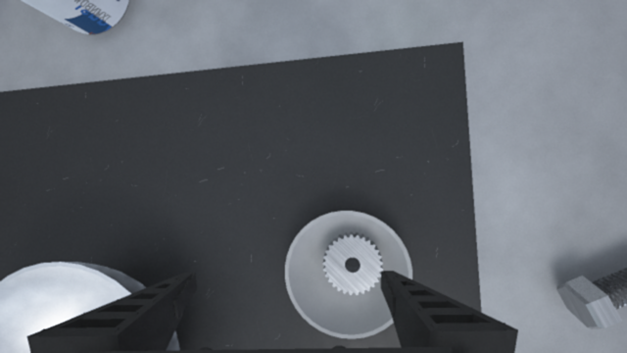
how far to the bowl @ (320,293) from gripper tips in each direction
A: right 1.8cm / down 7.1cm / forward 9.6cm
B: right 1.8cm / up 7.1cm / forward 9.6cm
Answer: A
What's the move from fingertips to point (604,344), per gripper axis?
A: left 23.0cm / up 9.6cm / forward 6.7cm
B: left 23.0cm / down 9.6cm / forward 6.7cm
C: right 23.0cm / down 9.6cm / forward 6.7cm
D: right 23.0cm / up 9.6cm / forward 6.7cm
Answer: C
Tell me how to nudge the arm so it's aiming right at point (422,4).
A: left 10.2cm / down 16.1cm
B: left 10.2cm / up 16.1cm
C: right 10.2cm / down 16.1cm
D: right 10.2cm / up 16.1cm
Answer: D
